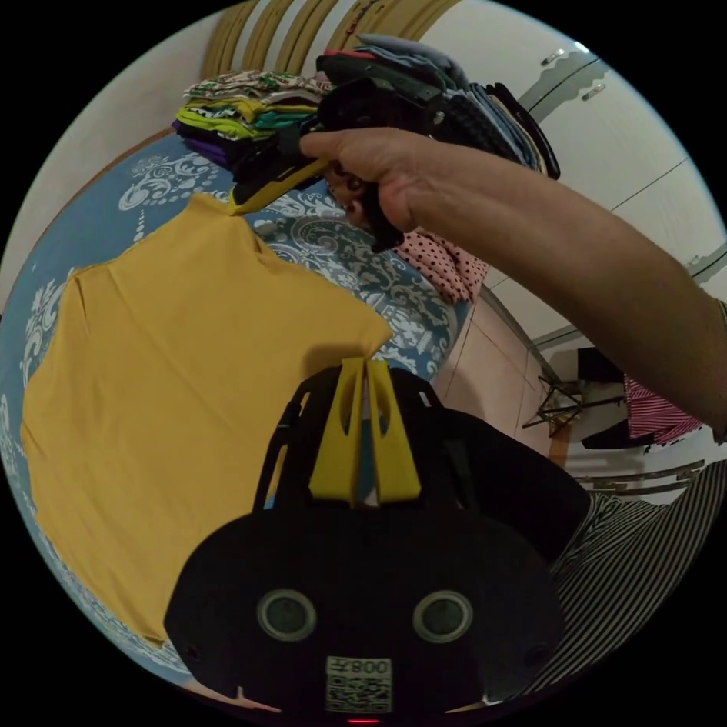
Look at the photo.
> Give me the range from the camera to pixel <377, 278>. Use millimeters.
Maybe 475mm.
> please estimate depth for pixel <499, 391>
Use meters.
About 1.78m.
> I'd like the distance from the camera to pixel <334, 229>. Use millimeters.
Looks like 476mm.
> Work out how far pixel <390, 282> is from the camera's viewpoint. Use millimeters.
Somewhere near 483mm.
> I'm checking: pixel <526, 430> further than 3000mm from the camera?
no
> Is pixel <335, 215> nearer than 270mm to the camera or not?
no
